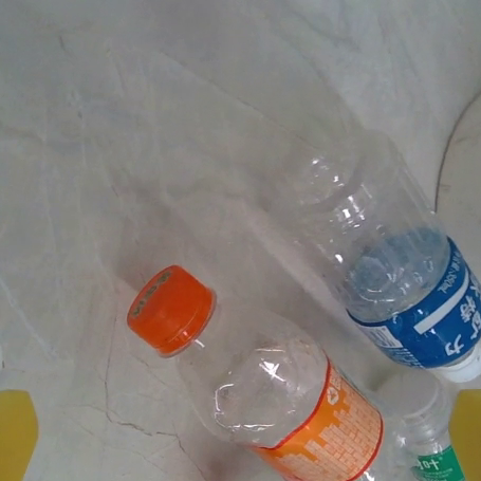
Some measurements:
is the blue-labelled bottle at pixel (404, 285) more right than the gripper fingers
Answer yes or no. yes
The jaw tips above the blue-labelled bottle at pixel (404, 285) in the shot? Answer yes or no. no
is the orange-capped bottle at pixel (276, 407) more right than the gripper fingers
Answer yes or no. yes
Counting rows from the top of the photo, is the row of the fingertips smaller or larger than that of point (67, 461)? smaller
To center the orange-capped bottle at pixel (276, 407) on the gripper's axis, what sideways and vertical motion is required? right: 1.3 cm, down: 4.7 cm
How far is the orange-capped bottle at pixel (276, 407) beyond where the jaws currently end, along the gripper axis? 4.6 cm
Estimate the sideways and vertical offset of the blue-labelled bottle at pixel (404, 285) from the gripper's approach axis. right: 7.8 cm, down: 2.7 cm
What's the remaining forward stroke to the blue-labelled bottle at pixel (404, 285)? 10.3 cm
